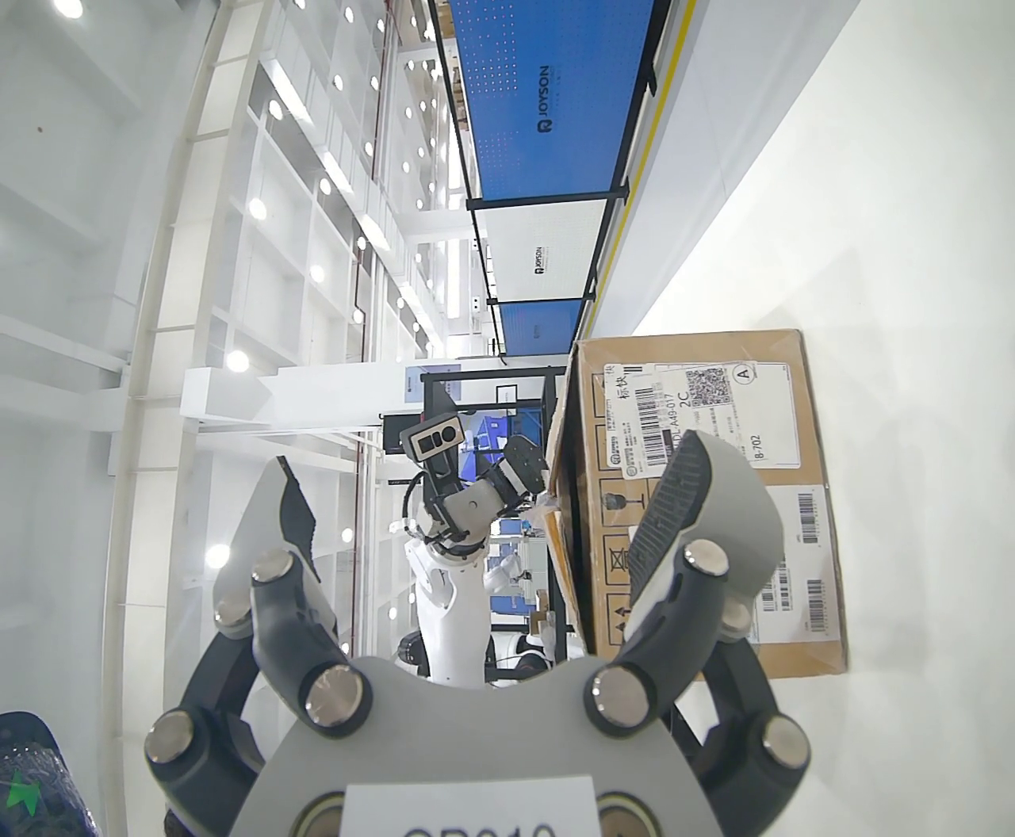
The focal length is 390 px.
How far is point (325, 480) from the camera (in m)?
4.572
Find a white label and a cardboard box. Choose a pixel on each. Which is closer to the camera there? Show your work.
White label: pixel (530, 806), depth: about 4.6 cm
Cardboard box: pixel (629, 399), depth: about 26.8 cm
Comparison: 4.6 < 26.8
Closer: white label
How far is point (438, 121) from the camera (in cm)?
623.1
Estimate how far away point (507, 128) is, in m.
2.247
